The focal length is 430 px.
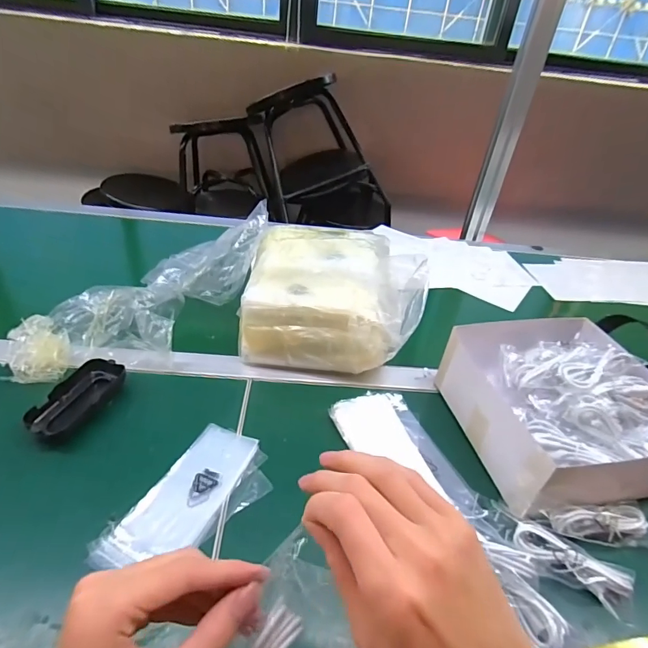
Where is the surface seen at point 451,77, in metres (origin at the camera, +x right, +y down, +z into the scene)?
(0.442, -0.853, 1.471)

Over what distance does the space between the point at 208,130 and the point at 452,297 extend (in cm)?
109.6

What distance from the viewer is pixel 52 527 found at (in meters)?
0.396

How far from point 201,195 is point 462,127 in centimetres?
99.9

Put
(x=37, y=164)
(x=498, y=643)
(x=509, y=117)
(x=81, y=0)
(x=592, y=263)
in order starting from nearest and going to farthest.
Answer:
(x=498, y=643) → (x=509, y=117) → (x=592, y=263) → (x=81, y=0) → (x=37, y=164)

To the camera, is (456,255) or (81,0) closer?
(456,255)

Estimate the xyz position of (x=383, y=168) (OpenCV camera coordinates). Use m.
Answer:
(0.248, -0.653, 1.784)

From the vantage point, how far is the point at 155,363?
1.823 feet

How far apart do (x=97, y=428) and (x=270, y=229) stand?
0.361m

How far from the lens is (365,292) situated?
524 mm

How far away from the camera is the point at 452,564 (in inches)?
8.09

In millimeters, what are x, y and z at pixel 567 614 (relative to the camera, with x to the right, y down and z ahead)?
(210, 251, 373)

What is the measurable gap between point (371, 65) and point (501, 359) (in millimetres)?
1384

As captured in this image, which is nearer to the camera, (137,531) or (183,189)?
(137,531)

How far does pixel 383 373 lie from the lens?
592 mm

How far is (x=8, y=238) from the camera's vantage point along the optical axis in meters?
1.985

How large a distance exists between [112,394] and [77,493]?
11.6 centimetres

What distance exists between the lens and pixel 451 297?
778mm

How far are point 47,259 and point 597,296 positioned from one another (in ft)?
7.648

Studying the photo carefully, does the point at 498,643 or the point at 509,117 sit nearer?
the point at 498,643

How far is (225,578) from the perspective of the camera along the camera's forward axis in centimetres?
22.6

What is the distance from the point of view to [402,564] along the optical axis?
19.6cm

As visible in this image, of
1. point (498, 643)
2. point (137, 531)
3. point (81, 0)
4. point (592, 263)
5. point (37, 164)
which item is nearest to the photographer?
point (498, 643)
